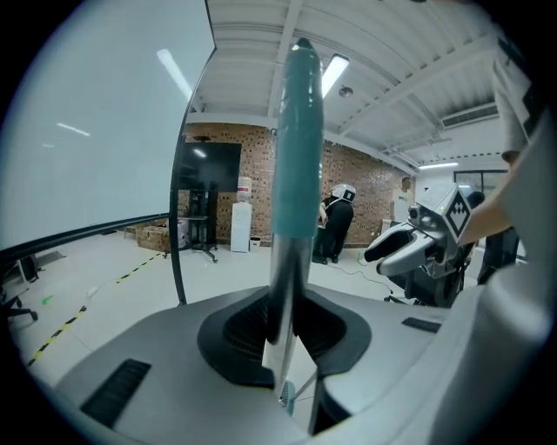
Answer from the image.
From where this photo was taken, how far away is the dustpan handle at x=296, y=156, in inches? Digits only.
2.3
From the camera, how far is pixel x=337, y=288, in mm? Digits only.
1347
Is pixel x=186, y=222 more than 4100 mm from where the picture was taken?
no
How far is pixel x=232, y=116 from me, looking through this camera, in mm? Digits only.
2090
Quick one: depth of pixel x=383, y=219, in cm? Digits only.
308.1
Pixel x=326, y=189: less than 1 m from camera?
no
